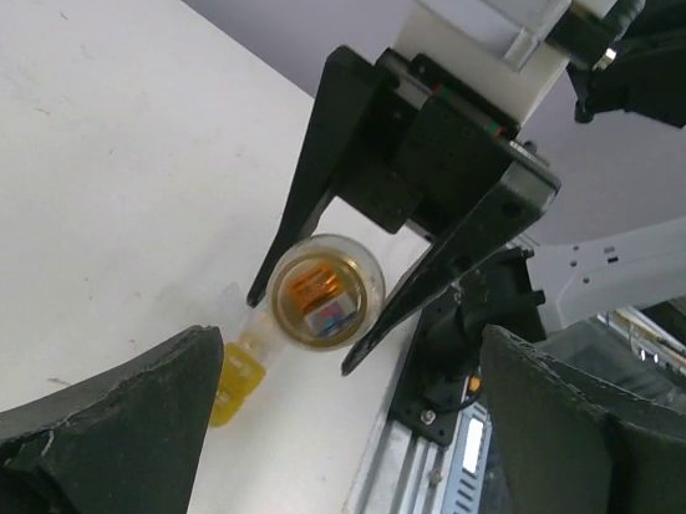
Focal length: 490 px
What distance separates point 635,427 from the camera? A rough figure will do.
approximately 3 inches
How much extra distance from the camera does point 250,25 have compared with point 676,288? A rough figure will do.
approximately 12 inches
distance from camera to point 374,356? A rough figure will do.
approximately 19 inches
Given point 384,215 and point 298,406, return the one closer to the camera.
point 384,215
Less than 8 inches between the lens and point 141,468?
yes
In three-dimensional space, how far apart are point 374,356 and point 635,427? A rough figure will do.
approximately 17 inches
